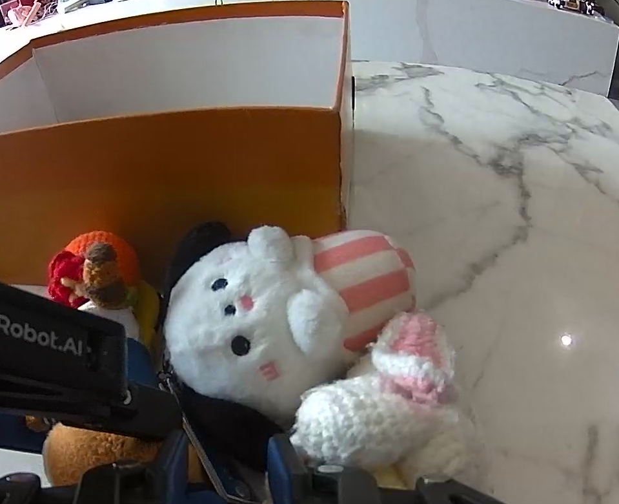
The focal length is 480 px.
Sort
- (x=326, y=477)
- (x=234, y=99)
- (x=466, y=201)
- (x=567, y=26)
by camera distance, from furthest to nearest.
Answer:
(x=567, y=26), (x=234, y=99), (x=466, y=201), (x=326, y=477)

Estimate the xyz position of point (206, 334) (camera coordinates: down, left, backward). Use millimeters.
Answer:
(31, 39, -177)

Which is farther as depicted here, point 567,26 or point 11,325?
point 567,26

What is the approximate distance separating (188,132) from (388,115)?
0.886ft

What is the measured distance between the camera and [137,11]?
5.009ft

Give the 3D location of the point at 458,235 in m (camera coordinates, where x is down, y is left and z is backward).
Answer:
(-0.013, -0.096, -0.302)

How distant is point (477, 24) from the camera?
4.778 ft

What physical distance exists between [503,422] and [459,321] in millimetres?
62

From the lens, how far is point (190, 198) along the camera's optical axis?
0.221m

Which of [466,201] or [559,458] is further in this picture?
[466,201]

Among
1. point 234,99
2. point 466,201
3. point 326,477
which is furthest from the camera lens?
point 234,99

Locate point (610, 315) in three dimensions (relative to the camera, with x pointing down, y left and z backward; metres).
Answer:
(0.029, -0.186, -0.253)

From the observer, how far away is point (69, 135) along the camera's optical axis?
0.202 meters

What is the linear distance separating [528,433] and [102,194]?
0.236m

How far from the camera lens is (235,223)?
228 millimetres

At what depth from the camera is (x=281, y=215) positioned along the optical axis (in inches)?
8.73

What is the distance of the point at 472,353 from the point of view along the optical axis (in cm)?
23.4

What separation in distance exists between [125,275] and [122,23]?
255 millimetres

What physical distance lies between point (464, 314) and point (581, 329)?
74 millimetres

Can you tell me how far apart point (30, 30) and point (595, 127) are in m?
1.908

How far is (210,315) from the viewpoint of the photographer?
180mm

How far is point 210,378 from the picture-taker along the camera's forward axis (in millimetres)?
176

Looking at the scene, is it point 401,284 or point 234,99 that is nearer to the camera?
point 401,284
